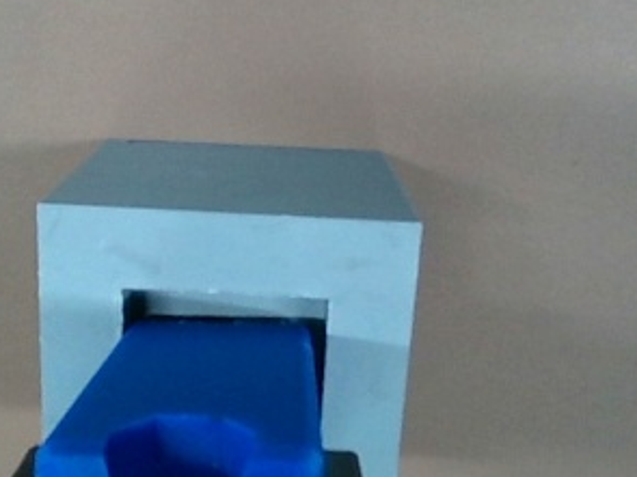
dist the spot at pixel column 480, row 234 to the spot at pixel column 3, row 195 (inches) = 6.1
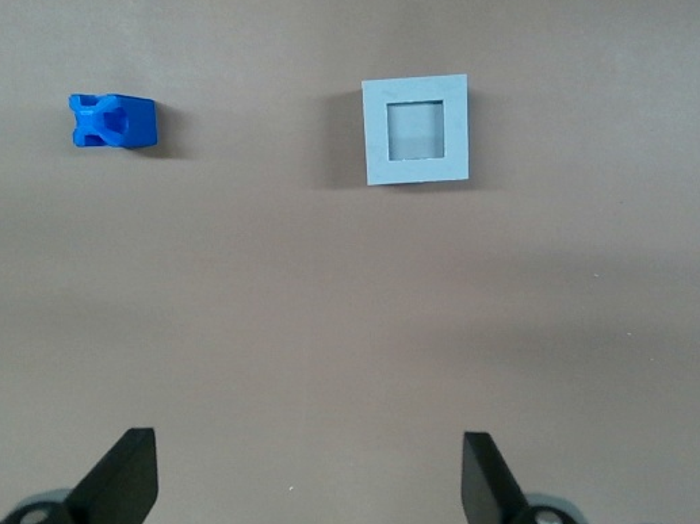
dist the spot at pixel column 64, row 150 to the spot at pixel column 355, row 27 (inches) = 12.9
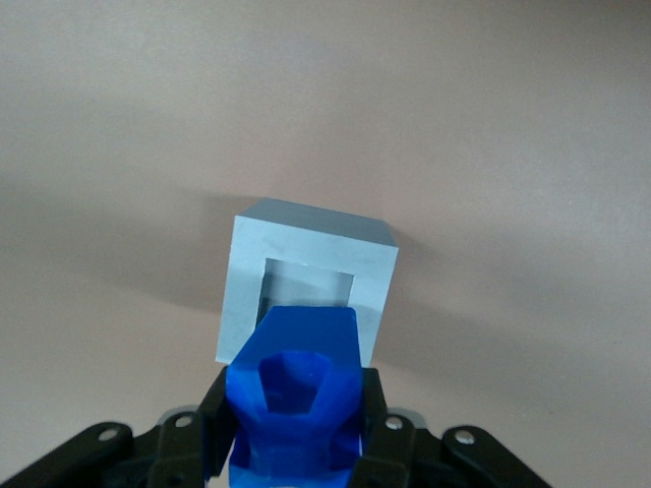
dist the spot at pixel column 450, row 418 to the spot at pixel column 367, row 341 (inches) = 6.0
